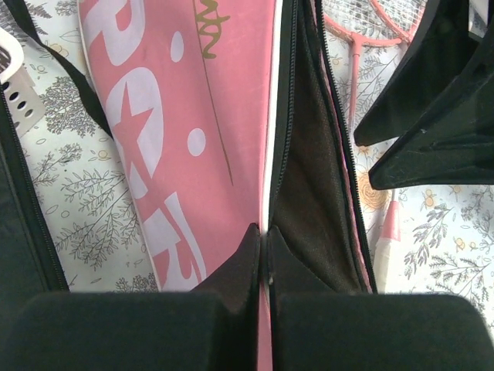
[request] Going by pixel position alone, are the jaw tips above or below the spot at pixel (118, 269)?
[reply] In the camera image, the jaw tips are above the spot at pixel (118, 269).
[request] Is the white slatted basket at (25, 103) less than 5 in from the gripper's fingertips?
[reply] no
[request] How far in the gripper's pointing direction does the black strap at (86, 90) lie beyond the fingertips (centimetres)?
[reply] 19.1 cm or so.
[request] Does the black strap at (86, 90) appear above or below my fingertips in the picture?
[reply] The black strap at (86, 90) appears above the fingertips in the picture.
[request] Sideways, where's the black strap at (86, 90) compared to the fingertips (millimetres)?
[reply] That's 174 mm left.
